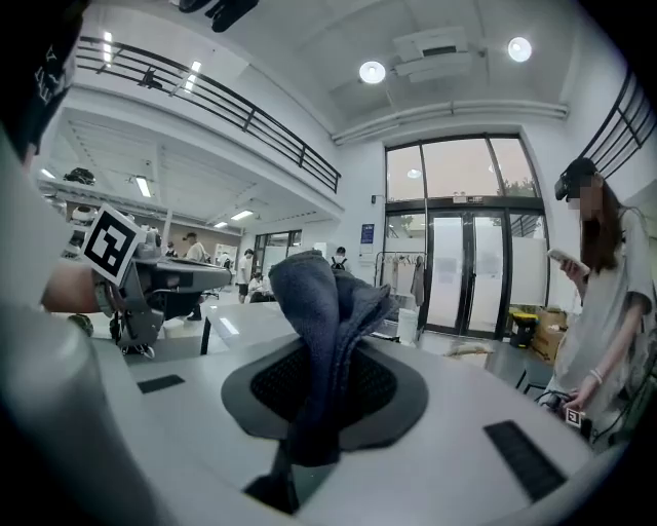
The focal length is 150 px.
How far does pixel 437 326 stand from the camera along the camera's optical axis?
2.464m

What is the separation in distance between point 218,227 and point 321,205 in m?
4.597

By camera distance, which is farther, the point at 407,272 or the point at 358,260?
the point at 358,260

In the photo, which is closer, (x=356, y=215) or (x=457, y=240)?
(x=457, y=240)

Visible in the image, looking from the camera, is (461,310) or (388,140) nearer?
(461,310)

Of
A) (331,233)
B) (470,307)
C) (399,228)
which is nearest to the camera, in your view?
(470,307)

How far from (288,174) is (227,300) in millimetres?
3779

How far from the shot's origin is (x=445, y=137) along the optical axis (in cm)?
257.4

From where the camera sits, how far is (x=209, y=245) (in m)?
5.139

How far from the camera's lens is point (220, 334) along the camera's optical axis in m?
0.568

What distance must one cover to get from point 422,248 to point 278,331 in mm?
3052

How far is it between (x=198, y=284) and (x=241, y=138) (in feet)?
8.450

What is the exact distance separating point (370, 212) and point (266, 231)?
3.858m

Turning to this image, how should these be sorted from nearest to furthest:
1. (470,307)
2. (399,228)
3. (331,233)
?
(470,307) → (399,228) → (331,233)

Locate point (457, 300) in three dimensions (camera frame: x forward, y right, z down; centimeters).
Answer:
(233.4, 235.9, 77.7)

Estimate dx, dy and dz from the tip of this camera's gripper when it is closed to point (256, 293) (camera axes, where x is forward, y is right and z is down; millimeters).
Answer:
(3237, -1666, 753)

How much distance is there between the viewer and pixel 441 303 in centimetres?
249.6

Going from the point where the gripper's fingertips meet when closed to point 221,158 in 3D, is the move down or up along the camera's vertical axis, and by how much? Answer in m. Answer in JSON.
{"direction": "up", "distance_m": 1.407}

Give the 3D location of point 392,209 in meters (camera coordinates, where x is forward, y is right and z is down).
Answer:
(3.230, 1.413, -1.092)

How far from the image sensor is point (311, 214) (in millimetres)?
4249

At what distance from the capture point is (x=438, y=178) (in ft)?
8.848

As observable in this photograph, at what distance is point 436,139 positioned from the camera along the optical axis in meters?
2.697

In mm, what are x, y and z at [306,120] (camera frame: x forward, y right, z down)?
(3025, -544, -3328)

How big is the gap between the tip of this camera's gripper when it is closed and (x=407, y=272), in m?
3.182

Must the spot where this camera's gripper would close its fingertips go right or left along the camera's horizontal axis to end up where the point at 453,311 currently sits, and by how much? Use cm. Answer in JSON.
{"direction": "right", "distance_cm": 230.7}

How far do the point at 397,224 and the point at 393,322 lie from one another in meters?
2.081

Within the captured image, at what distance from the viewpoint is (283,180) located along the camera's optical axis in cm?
241.5
